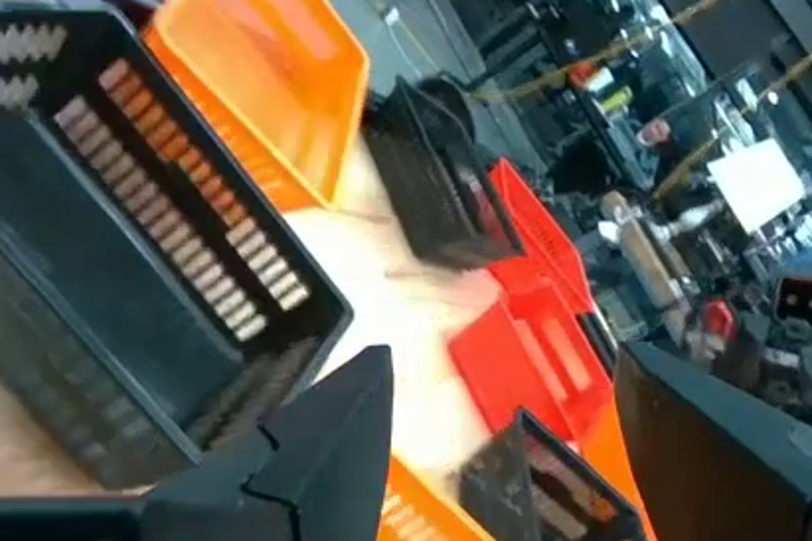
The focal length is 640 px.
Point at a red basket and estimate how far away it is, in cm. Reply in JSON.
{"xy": [524, 356], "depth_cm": 42.5}
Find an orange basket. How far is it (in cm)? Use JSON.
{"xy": [251, 40], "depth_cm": 39.3}
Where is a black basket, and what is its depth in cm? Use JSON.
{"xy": [18, 162], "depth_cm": 23.7}
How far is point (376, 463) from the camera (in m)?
0.089
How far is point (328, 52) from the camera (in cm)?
40.5
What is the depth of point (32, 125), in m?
0.249
